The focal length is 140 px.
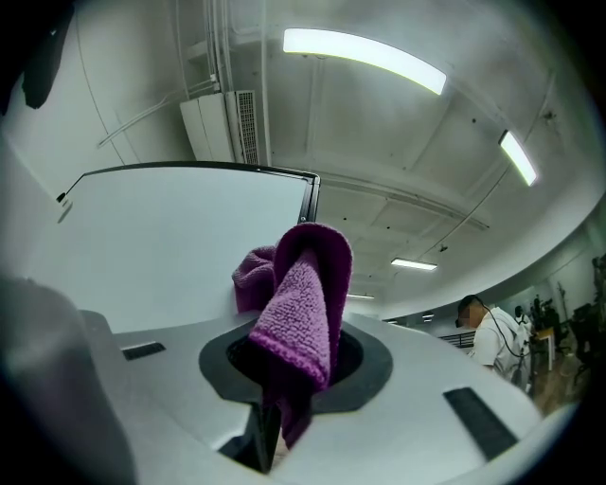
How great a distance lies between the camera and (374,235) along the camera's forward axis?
3.170 meters

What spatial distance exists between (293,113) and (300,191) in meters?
1.838

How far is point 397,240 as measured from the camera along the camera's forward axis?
10.203 feet

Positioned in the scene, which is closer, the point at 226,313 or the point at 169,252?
the point at 226,313

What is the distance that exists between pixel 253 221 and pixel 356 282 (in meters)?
5.396

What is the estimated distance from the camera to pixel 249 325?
0.231 ft

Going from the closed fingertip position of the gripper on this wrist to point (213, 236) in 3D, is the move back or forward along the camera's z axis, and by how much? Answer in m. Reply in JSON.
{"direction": "forward", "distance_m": 0.040}

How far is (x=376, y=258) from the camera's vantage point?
3.922m

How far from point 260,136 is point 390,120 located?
1.481 m

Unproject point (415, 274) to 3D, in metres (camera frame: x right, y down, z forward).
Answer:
(3.531, 1.120, 3.596)

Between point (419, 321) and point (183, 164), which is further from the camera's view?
point (419, 321)

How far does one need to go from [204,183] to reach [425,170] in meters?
2.552

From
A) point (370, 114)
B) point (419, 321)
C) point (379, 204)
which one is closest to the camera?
point (370, 114)

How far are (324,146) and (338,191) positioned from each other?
2.874 ft

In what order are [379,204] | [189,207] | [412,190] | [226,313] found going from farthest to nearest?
[379,204] → [412,190] → [189,207] → [226,313]

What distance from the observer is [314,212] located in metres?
0.176

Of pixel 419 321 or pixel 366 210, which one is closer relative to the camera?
pixel 366 210

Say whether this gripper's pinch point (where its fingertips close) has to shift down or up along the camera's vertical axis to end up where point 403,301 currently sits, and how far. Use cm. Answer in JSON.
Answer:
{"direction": "down", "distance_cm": 212.4}

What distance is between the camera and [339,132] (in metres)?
1.483

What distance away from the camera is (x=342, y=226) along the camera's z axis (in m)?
3.159

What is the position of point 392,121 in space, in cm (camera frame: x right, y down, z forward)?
(108.0, -134.2, 121.3)

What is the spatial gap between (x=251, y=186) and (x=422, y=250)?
14.778 ft

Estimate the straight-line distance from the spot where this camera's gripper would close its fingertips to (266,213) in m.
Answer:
0.108

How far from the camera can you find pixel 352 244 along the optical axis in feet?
11.913

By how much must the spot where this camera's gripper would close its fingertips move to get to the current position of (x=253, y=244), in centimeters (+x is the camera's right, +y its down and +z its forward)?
(-4.1, -4.5, 3.8)

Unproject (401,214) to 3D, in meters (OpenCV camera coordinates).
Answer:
(2.017, -0.451, 2.445)

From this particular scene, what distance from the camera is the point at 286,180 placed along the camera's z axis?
8.20 inches
